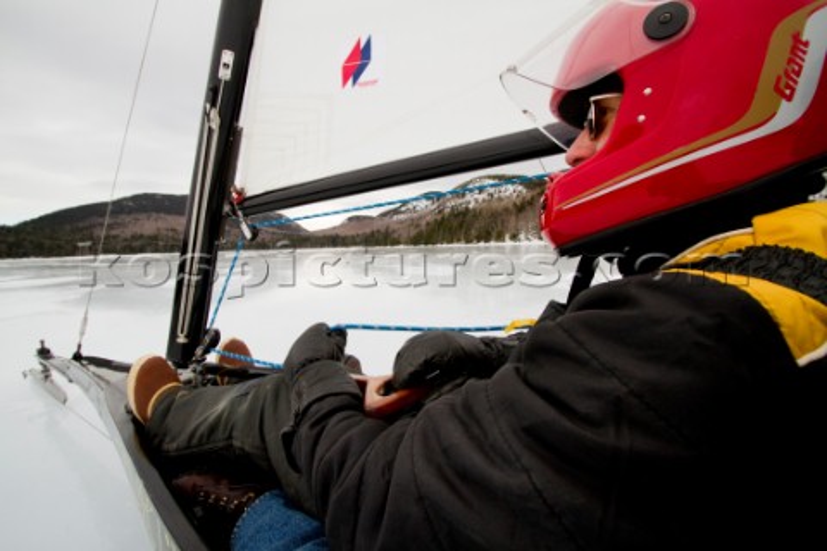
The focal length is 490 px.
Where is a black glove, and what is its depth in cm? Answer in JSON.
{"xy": [450, 357], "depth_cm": 87.6}
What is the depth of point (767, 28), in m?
0.626
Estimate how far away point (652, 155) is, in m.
0.643
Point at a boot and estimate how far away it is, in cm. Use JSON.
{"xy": [149, 384], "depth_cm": 114.0}
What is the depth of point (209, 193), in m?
1.464
